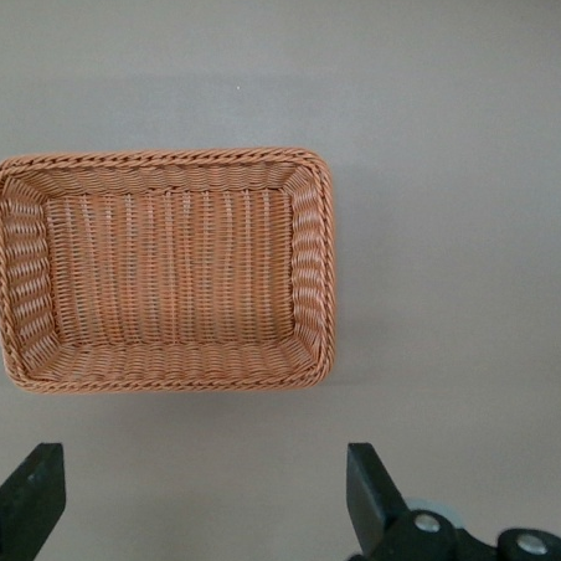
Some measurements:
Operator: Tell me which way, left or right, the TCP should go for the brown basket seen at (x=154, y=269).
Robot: Left.
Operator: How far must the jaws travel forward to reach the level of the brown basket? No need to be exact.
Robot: Approx. 39 centimeters.
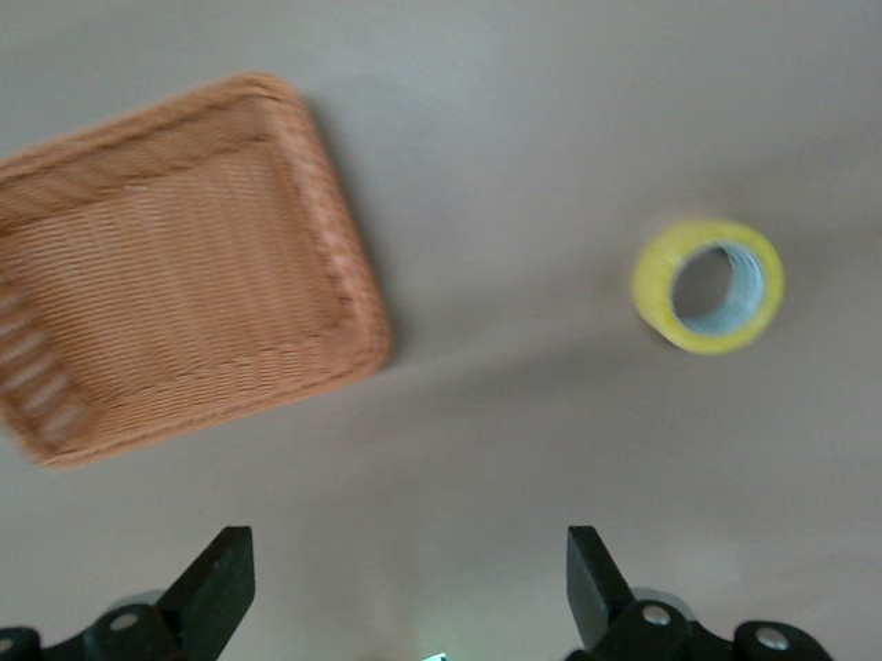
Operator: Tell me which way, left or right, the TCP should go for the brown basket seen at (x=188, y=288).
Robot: Left.
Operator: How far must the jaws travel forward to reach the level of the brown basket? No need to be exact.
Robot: Approx. 32 centimeters.
